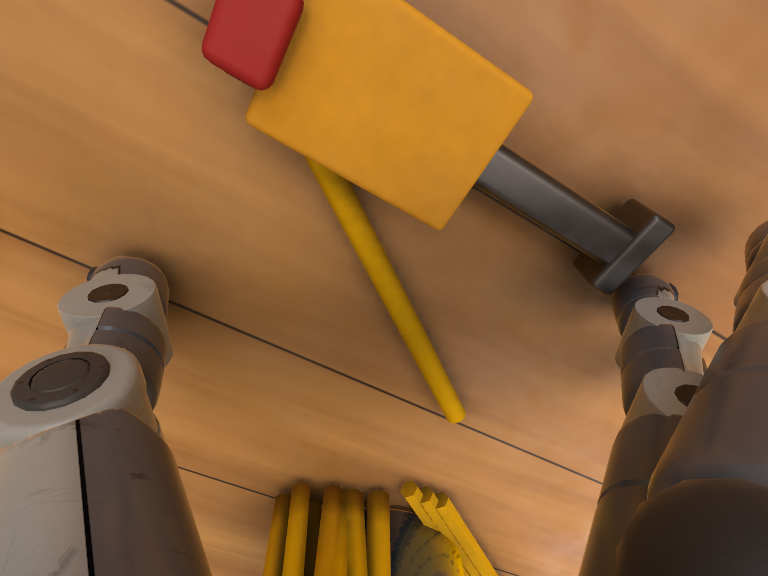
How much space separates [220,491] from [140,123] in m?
0.192

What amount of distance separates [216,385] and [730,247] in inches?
8.66

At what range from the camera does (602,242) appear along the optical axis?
13.6 centimetres

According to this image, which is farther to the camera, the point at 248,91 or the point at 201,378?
the point at 201,378

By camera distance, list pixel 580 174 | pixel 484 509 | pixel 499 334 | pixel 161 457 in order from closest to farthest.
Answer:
pixel 161 457 → pixel 580 174 → pixel 499 334 → pixel 484 509

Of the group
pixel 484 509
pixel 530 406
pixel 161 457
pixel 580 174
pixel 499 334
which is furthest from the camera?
pixel 484 509

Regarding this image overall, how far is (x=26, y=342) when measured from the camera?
0.592ft

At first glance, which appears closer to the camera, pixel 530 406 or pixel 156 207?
pixel 156 207

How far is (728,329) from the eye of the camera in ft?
0.595

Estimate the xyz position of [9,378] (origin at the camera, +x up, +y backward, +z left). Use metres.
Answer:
(-0.020, -0.092, 0.081)

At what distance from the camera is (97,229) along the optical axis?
155 millimetres

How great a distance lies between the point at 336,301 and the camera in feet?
0.564

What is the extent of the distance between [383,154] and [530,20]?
2.47 inches

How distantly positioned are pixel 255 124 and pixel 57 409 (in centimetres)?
7.6

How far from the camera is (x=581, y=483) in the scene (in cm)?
23.4

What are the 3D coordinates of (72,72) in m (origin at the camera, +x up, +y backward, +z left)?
(0.066, -0.129, 0.095)

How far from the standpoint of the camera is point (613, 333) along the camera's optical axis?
0.182 meters

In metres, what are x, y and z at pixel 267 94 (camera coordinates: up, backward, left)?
(0.046, -0.102, 0.028)

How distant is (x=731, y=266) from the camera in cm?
16.6

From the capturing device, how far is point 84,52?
4.97 inches

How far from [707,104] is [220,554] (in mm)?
333

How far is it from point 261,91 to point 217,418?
0.160 metres
